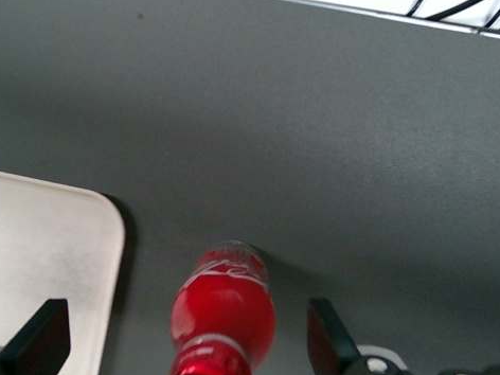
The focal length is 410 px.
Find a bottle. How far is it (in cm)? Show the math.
Pixel: (221, 311)
Endpoints: (171, 329), (273, 335)
Apparent size = √((273 − 171)² + (335 − 329)²) = 102 px
Physical size ≈ 4.5 cm
Distance = focal length × physical size / apparent size = 410 × 4.5 / 102 = 18.1 cm
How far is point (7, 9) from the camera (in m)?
0.330
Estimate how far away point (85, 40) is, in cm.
32.4
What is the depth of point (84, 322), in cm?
31.2
